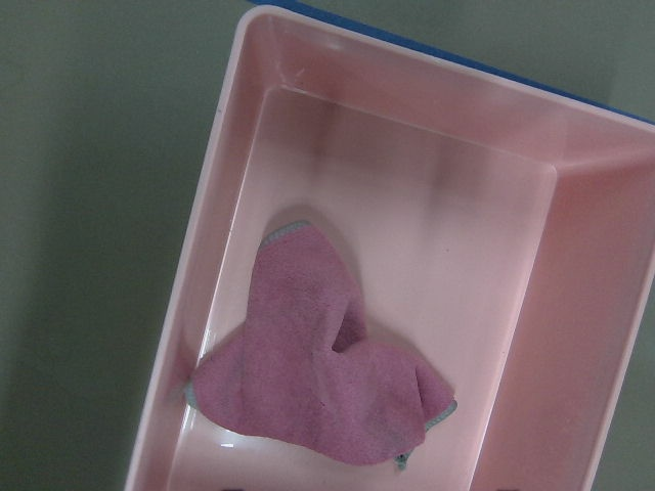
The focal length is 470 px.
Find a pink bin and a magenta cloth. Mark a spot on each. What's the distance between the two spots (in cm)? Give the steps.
Pink bin: at (483, 199), depth ≈ 34.5 cm
Magenta cloth: at (299, 377), depth ≈ 30.0 cm
Offset in the image plane ≈ 17.6 cm
Depth offset = 34.5 - 30.0 = 4.5 cm
Total distance = sqrt(offset in the image plane^2 + depth offset^2) = sqrt(17.6^2 + 4.5^2) = 18.2 cm
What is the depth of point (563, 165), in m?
0.337
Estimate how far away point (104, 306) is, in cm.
32.8
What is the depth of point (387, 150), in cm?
33.5
